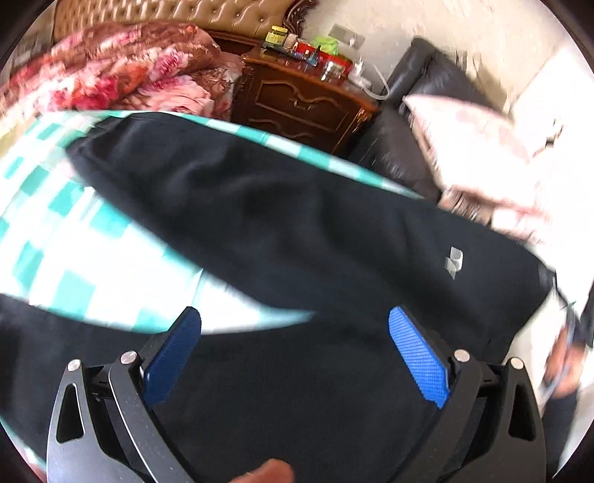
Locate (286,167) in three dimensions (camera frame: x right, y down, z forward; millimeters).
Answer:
(-16, -109, 326)

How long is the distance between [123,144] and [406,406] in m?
0.525

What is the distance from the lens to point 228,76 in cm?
74.1

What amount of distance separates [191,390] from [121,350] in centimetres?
7.3

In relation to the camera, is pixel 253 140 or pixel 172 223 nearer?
pixel 172 223

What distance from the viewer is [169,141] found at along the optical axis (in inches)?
11.08

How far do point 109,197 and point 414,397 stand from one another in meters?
0.441

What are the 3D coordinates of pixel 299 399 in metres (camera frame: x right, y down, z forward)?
(0.003, 0.146, 0.177)

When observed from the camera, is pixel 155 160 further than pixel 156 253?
Yes

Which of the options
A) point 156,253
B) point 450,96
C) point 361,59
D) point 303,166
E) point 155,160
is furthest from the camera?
point 361,59

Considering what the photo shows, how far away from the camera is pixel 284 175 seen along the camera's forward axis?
0.315 m

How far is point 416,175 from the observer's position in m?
0.555

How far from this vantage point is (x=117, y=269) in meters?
0.184

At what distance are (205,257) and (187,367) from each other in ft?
0.357

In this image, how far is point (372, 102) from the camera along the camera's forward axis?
80.4cm

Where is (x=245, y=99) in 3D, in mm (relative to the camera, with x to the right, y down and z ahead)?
(-212, -585, 803)

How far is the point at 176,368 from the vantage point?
0.080m

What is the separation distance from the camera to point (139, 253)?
202 millimetres

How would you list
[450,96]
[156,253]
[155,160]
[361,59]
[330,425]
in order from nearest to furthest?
[330,425]
[156,253]
[155,160]
[450,96]
[361,59]

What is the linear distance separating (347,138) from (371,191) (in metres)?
0.686

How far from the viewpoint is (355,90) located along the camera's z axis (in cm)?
81.3

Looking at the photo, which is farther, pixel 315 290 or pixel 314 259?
pixel 314 259

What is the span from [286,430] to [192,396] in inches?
3.51
